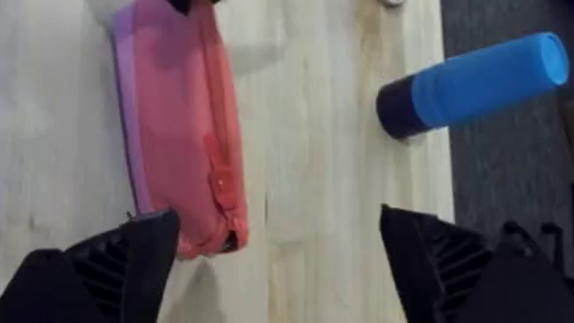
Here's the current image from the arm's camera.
**How wide do my fingers need to spread to hold the blue cylinder?
a: 69 mm
b: 212 mm
c: 121 mm**
a

**please estimate depth for the blue cylinder
a: 187 mm
b: 291 mm
c: 454 mm**
c

